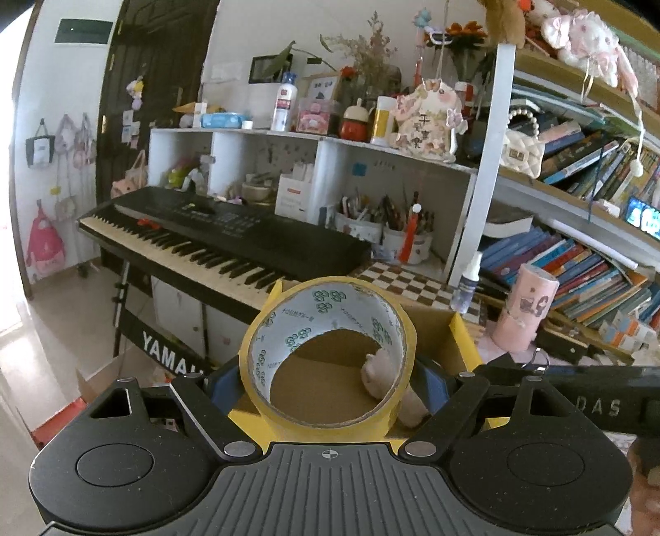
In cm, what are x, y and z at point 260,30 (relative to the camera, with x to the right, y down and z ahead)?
(-28.2, -99.4, 87.5)

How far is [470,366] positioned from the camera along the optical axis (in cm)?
29.5

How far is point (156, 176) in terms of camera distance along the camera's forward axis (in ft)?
3.458

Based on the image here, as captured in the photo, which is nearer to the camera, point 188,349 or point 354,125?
point 354,125

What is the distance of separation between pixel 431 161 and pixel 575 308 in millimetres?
516

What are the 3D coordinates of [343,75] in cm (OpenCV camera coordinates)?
(3.3, -61.8, 75.9)

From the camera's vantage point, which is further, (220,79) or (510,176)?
(220,79)

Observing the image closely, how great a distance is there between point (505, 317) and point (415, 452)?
21.79 inches

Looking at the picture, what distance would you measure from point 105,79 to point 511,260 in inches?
99.03

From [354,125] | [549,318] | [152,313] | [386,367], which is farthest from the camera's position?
[152,313]

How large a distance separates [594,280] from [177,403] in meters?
0.835

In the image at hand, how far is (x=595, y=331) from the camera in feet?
1.871

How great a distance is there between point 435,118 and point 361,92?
0.280 metres

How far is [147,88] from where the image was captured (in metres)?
1.200

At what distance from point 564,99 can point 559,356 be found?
540 mm

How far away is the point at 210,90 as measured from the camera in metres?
1.048

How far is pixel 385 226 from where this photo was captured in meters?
0.826

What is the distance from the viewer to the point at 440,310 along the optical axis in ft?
1.225

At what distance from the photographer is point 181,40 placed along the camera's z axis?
3.365 ft

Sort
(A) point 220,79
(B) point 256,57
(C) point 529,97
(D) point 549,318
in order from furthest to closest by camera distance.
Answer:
(A) point 220,79 > (B) point 256,57 > (D) point 549,318 > (C) point 529,97

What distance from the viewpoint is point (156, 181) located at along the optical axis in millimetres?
1059

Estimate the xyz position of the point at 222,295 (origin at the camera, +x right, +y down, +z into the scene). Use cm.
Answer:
(-19.7, 1.8, 52.7)

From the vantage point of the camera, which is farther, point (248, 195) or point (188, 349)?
point (188, 349)
